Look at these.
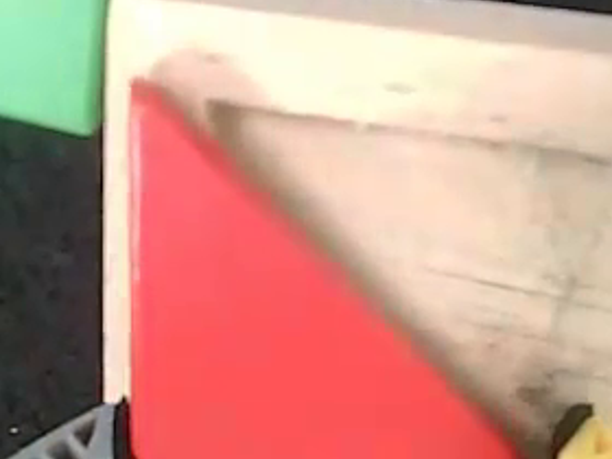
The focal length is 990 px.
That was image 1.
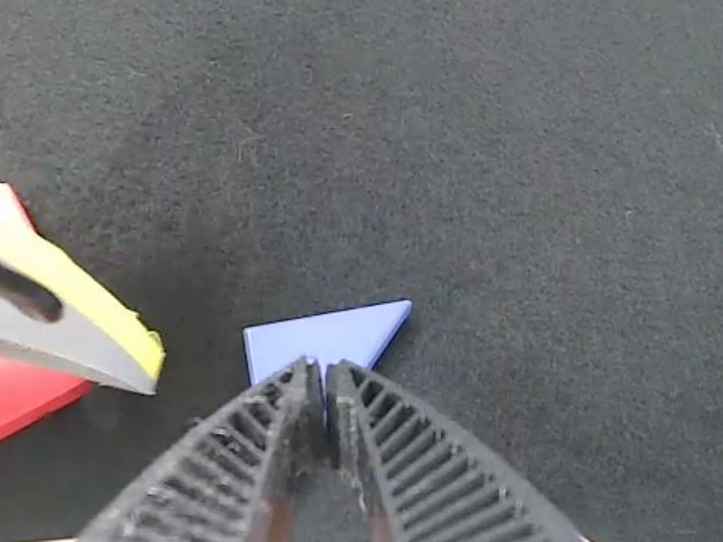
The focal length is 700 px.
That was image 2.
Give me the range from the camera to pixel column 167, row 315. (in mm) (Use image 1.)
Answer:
104 millimetres
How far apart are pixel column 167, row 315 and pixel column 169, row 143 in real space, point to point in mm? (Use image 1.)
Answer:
19 millimetres
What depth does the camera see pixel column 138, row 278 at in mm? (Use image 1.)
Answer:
102 millimetres
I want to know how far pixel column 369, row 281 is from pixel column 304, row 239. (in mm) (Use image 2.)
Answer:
24 millimetres
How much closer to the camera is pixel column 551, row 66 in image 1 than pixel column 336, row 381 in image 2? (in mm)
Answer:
32 millimetres
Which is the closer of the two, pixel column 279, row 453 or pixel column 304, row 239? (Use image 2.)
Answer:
pixel column 279, row 453
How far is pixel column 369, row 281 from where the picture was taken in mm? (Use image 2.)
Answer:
208 millimetres
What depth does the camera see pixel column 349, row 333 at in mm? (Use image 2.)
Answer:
195 millimetres
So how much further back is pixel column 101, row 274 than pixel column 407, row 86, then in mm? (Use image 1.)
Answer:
21 millimetres
